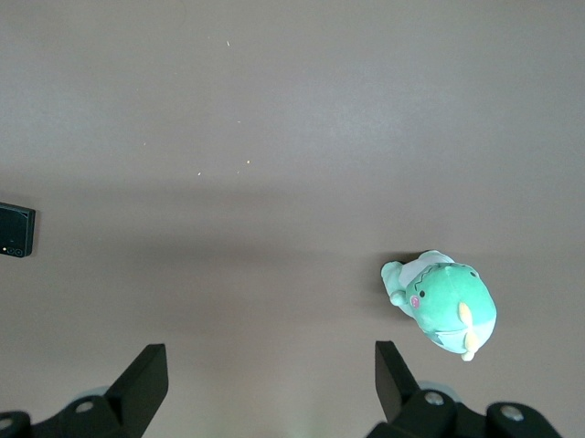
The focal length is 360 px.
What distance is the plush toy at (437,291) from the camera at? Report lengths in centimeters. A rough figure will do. 43 cm
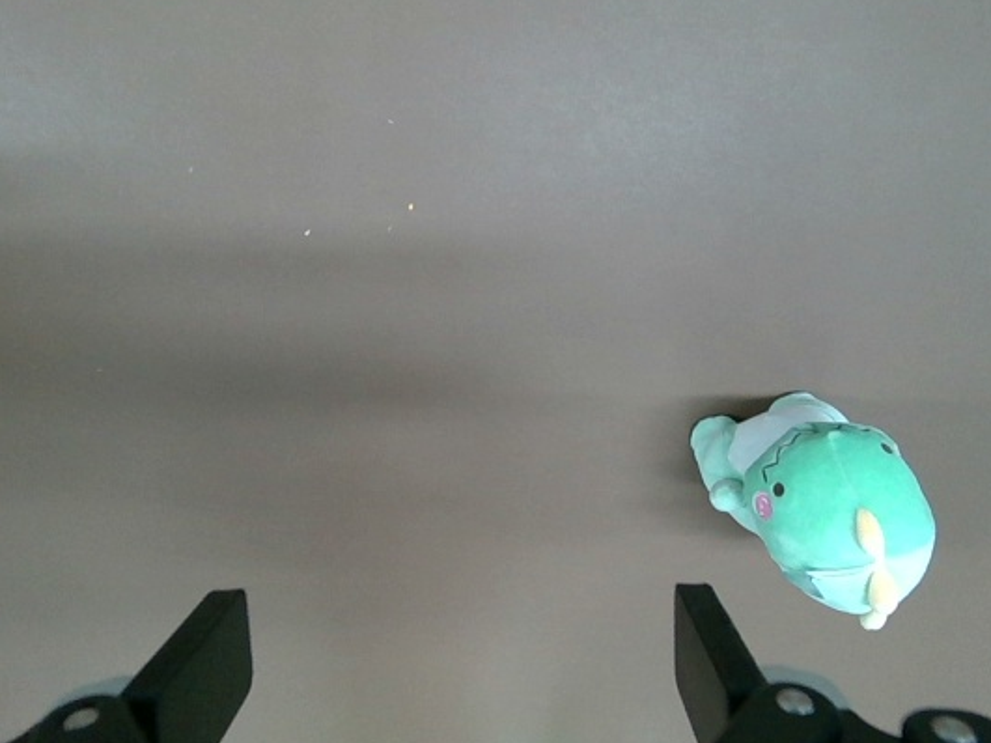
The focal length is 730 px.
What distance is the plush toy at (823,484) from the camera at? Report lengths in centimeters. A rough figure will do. 41 cm
